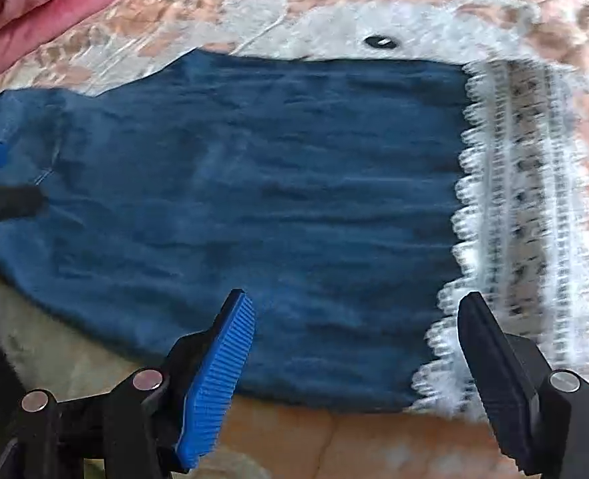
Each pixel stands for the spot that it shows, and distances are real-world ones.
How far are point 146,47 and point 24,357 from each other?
33.7 centimetres

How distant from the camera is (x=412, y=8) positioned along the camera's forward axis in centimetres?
34.3

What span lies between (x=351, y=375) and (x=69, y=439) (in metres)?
0.112

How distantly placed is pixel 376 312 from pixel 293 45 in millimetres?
262

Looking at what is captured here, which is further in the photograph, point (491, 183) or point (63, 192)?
point (63, 192)

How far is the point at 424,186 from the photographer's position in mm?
192

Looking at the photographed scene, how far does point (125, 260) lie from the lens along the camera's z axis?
22.0cm

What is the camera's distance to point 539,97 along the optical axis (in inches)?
7.36

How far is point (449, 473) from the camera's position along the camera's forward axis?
0.134 m

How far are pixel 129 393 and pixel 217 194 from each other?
0.160m

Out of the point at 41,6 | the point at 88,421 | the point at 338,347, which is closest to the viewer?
the point at 88,421

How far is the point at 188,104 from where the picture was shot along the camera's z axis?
0.280 meters

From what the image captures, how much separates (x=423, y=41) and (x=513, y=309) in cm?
25.1

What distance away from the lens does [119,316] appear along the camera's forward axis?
0.203 meters

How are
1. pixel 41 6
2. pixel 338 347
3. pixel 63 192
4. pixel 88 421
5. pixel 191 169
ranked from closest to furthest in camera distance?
pixel 88 421, pixel 338 347, pixel 191 169, pixel 63 192, pixel 41 6

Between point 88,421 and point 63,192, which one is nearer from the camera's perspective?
point 88,421

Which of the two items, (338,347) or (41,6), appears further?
(41,6)

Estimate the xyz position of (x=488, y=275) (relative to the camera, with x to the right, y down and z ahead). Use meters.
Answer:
(0.080, 0.016, 0.157)

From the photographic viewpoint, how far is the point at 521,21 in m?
0.298

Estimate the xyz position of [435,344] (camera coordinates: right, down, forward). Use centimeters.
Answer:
(5.4, 4.2, 15.0)

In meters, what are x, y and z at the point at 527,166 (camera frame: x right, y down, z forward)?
(0.113, -0.034, 0.175)

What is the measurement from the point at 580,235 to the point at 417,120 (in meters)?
0.111

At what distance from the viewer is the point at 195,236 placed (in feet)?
0.704
